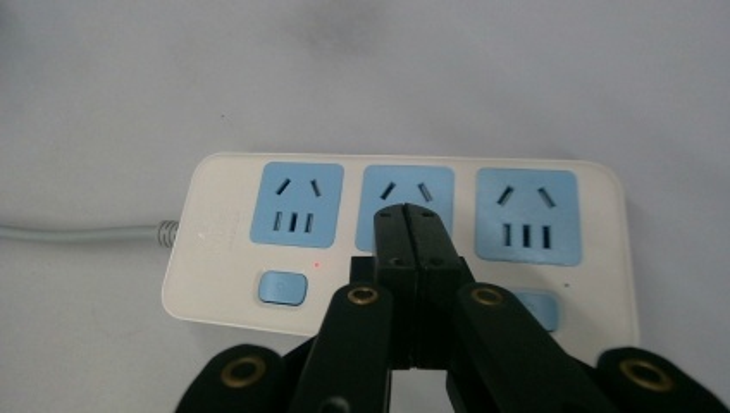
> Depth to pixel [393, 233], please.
8.9 cm
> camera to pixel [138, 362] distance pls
16.5 cm
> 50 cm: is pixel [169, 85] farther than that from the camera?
no
